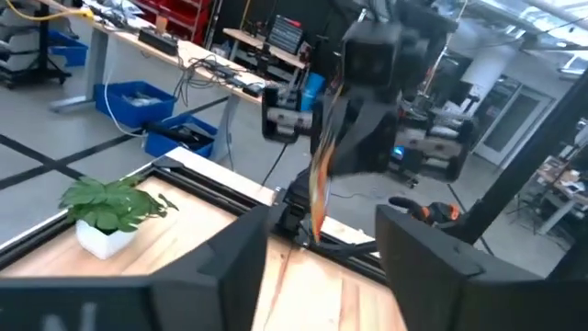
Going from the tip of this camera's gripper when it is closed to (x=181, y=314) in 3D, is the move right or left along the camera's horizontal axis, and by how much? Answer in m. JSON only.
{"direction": "left", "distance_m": 0.027}

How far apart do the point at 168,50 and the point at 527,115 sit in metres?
5.019

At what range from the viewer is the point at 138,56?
3.648 meters

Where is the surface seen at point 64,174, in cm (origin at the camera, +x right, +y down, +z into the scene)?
(-140.6, 3.7, 178.6)

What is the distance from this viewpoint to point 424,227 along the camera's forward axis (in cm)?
8.4

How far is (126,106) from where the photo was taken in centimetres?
243.3

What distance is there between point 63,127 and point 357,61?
8.549 ft

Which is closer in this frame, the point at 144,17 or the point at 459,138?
the point at 459,138

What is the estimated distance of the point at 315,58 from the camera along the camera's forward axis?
13.807 ft

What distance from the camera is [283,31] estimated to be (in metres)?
4.425

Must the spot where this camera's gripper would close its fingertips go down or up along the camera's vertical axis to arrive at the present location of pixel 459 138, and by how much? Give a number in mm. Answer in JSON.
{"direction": "up", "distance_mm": 43}

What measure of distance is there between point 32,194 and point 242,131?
6.657 ft

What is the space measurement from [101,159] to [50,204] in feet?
1.768

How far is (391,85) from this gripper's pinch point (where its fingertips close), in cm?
18.6

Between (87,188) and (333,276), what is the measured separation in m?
0.521

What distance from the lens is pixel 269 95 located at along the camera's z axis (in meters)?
0.282

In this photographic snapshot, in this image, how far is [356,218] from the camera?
275.5cm

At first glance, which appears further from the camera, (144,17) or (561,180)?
(561,180)

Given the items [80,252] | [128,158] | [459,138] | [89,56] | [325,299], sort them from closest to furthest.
[459,138] → [80,252] → [325,299] → [128,158] → [89,56]

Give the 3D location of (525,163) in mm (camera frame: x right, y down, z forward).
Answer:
(443, -10, 568)

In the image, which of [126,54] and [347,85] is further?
[126,54]

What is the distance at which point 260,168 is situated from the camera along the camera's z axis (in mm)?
2797

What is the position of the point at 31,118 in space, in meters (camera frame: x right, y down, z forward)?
(-1.896, -0.358, 2.107)

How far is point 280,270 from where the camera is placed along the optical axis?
2.097 ft

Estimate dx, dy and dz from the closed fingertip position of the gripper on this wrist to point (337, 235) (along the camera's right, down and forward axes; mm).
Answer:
(102, 166, 703)

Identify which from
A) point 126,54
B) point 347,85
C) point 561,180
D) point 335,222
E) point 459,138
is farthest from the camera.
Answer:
point 561,180

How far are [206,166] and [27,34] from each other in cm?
243.8
